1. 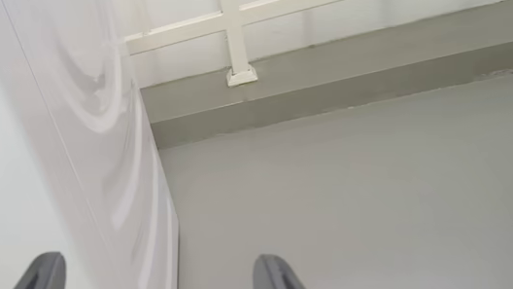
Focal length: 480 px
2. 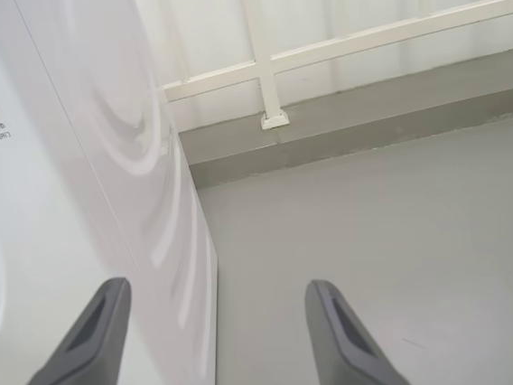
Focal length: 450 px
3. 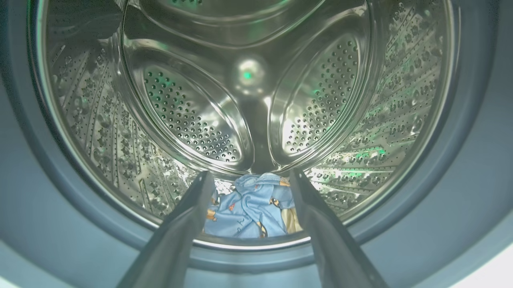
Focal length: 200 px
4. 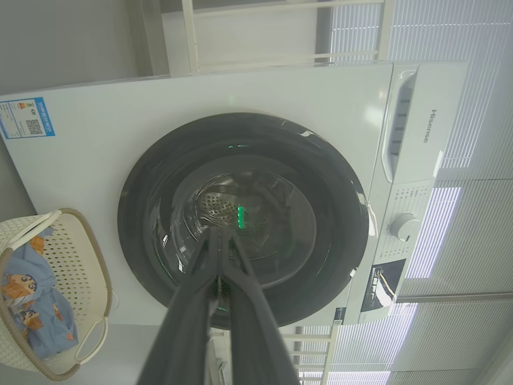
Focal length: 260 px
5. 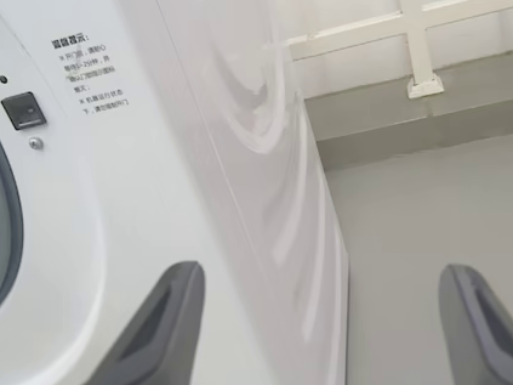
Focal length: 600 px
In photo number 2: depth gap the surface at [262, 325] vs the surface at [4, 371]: 33 centimetres
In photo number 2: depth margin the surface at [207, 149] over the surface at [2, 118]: 96 centimetres
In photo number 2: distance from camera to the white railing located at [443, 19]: 120 centimetres
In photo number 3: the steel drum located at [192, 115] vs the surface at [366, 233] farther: the steel drum located at [192, 115]
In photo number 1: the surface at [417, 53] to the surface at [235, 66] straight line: 41 centimetres
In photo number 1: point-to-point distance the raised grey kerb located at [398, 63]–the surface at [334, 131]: 22 centimetres
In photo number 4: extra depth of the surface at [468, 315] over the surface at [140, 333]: 127 centimetres
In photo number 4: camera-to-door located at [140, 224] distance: 49 centimetres
